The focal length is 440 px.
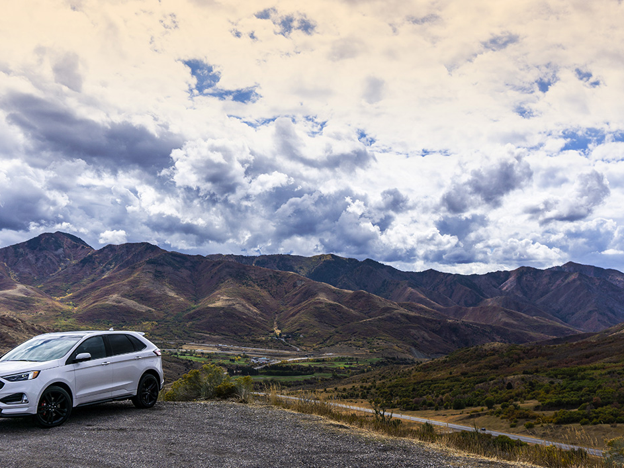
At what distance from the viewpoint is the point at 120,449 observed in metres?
8.77

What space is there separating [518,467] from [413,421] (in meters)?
55.7

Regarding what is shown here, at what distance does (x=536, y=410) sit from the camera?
62.5 meters

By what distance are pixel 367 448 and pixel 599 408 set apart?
5701 centimetres

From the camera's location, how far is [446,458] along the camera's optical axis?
9377 millimetres

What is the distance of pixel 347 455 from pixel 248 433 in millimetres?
2854

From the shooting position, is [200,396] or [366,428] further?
[200,396]

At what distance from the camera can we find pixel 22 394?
9.80 meters

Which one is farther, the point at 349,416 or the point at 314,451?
the point at 349,416

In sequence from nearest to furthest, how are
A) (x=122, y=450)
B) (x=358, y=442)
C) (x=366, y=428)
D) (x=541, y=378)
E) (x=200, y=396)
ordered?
(x=122, y=450), (x=358, y=442), (x=366, y=428), (x=200, y=396), (x=541, y=378)

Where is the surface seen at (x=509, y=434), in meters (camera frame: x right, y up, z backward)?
(24.27, -24.87, -55.88)

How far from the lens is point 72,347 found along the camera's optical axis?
11.1 m

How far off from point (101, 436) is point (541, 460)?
9647 mm

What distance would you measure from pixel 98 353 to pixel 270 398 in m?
7.02

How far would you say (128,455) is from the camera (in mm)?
8396

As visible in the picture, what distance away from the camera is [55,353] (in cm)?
1101

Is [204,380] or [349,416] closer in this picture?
[349,416]

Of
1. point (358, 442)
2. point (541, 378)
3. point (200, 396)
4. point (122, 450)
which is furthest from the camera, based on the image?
point (541, 378)

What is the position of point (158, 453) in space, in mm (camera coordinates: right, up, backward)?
(-3089, -4409, -8651)

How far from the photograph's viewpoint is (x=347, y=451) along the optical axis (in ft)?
31.3

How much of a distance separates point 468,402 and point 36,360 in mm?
74969

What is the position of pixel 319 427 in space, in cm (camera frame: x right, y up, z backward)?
(17, -528, -1202)

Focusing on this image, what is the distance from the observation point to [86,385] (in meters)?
11.1
